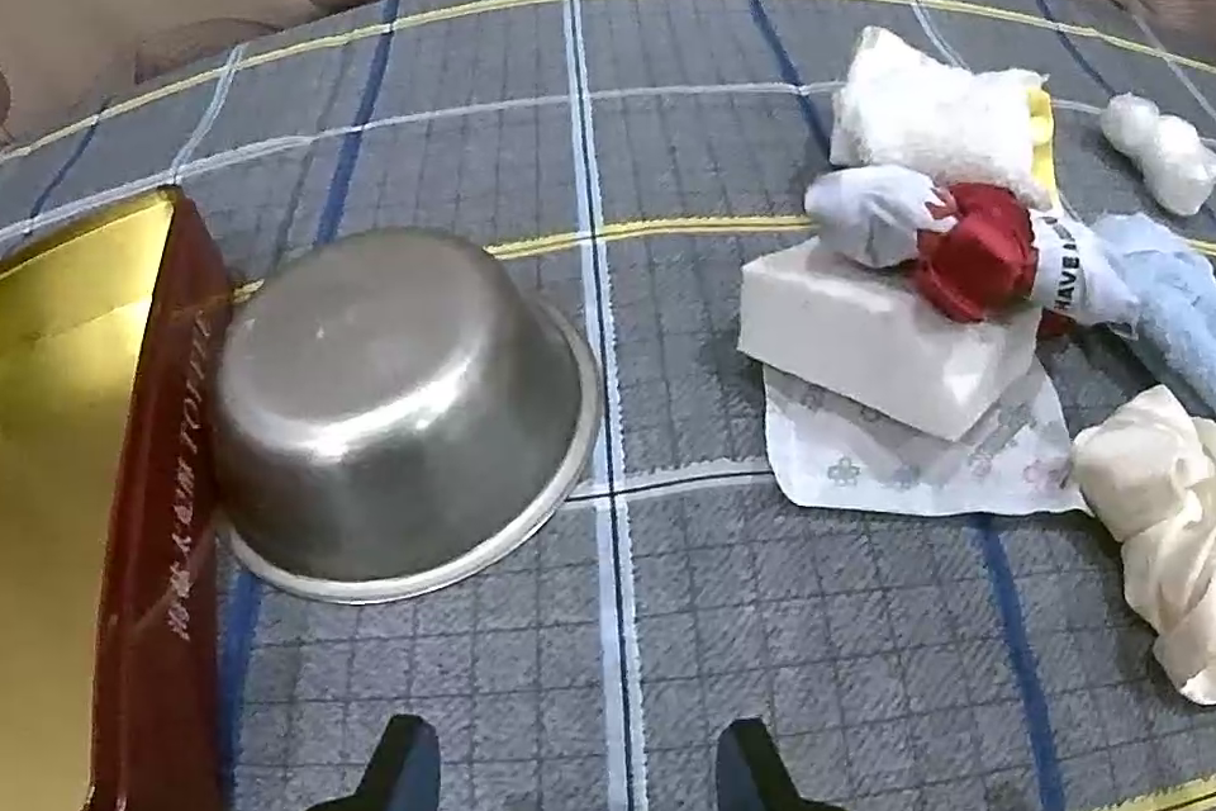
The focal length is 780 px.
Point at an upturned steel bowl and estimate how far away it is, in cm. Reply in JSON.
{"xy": [395, 423], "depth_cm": 18.7}
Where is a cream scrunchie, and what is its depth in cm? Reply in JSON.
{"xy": [1206, 565], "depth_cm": 14.8}
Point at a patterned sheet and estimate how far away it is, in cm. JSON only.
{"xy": [915, 450], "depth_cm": 19.8}
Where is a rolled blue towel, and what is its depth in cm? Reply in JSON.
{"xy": [1206, 342], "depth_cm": 18.7}
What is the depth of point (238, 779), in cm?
18.0
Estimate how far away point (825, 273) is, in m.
0.188
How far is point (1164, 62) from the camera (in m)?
0.344
